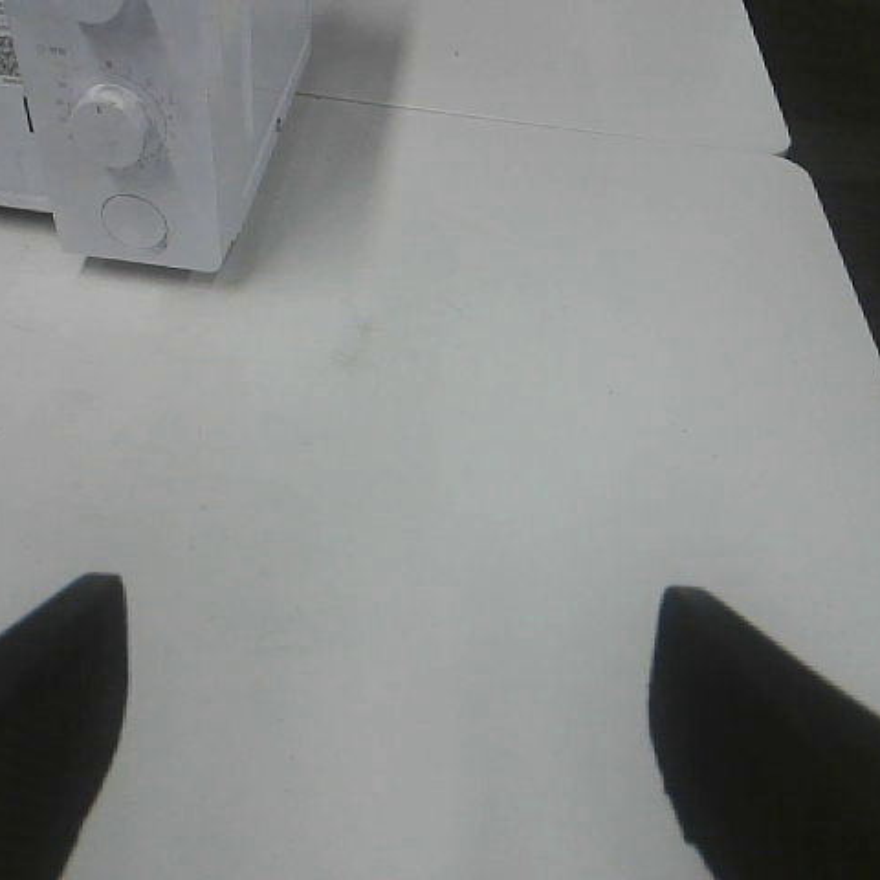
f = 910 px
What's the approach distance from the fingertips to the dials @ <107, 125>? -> 36.8 centimeters ahead.
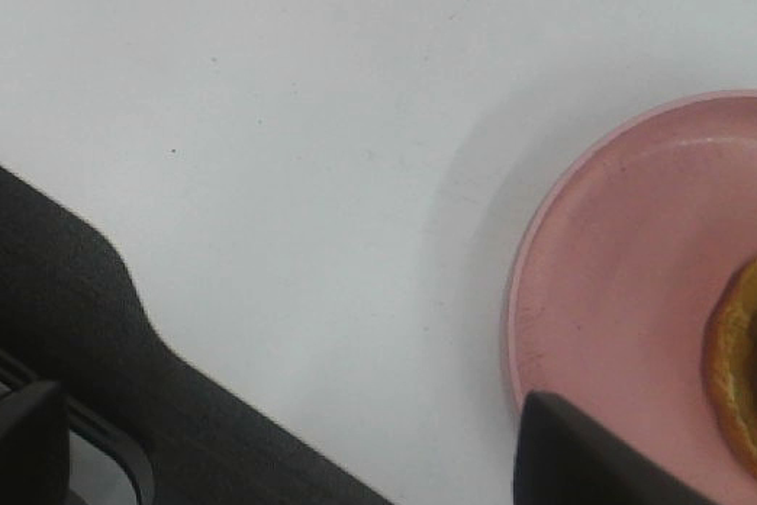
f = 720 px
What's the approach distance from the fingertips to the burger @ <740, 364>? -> 14.5 centimeters ahead.
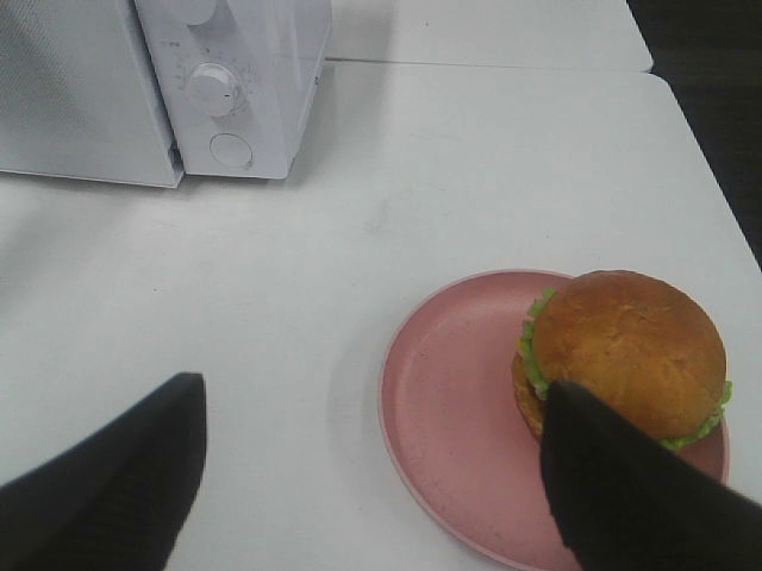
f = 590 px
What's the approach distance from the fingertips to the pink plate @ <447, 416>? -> 21.5 centimeters ahead.
